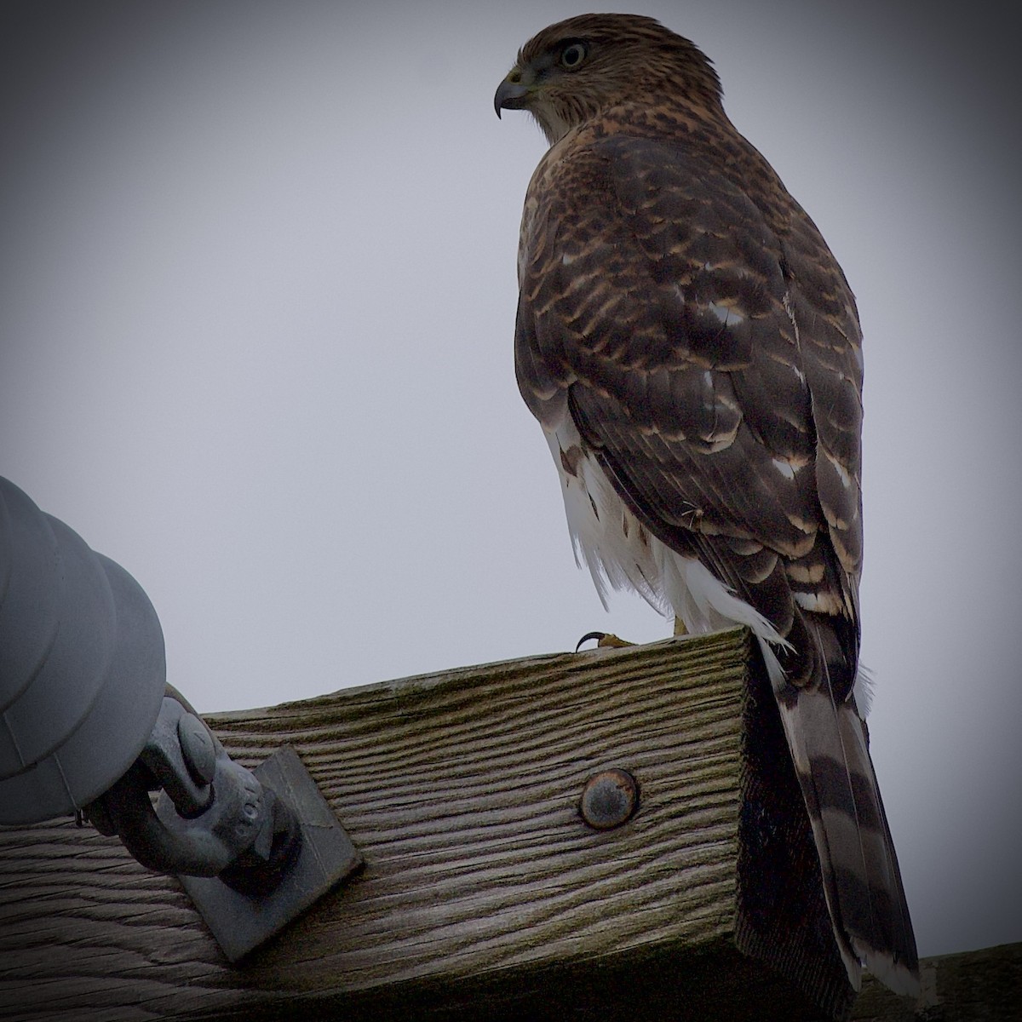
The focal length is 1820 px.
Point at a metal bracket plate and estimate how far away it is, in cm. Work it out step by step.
Position in the image: (296, 883)
Edges: (226, 956), (321, 793)
Size in pixels = √((321 - 226)² + (956 - 793)²) = 189 px
True size ≈ 7.7 cm
Depth = focal length · true size / size in pixels = 1820 · 7.7 / 189 = 74.1 cm
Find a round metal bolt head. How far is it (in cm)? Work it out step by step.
Position in the image: (196, 748)
Edges: (186, 714), (206, 783)
Size in pixels = √((206 - 186)² + (783 - 714)²) = 72 px
True size ≈ 2.7 cm
Depth = focal length · true size / size in pixels = 1820 · 2.7 / 72 = 68.2 cm
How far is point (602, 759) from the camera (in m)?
0.725
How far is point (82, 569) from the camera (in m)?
0.606
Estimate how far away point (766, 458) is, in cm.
102.1
